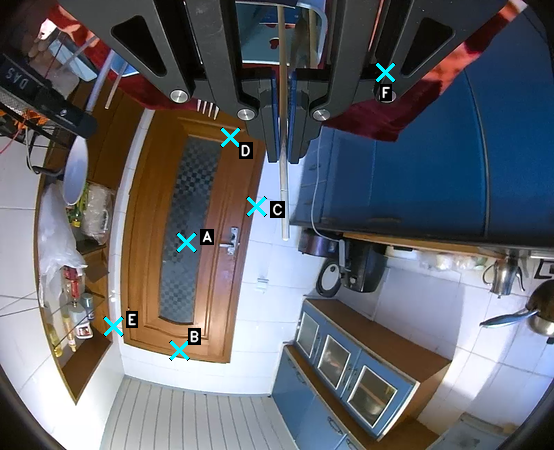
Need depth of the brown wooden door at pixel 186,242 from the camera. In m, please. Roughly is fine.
approx. 1.3 meters
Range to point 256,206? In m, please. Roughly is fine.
approx. 1.4 meters
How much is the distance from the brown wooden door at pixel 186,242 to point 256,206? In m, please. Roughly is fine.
approx. 0.5 meters
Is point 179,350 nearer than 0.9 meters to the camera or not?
no
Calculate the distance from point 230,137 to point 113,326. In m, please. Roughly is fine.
approx. 1.7 meters
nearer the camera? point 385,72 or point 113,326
point 385,72
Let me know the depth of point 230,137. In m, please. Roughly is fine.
approx. 1.4 meters
